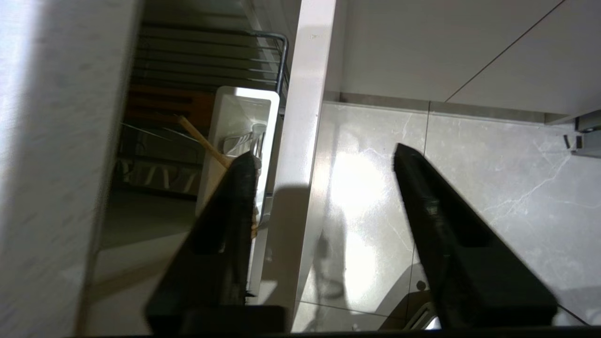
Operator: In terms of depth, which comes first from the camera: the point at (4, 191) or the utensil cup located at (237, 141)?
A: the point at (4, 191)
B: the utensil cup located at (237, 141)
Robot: A
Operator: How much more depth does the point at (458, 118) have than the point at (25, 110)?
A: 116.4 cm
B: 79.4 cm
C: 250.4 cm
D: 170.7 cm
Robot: B
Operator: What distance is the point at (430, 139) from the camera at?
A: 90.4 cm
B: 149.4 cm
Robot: A
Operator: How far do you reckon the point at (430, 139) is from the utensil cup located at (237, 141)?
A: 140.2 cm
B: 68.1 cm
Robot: B
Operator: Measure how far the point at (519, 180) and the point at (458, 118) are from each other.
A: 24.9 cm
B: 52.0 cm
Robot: A
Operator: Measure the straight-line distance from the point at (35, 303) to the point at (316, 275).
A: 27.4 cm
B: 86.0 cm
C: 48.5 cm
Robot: B
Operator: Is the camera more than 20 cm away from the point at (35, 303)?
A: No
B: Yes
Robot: A
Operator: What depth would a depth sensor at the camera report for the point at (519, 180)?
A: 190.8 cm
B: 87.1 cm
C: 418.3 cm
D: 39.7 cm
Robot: B
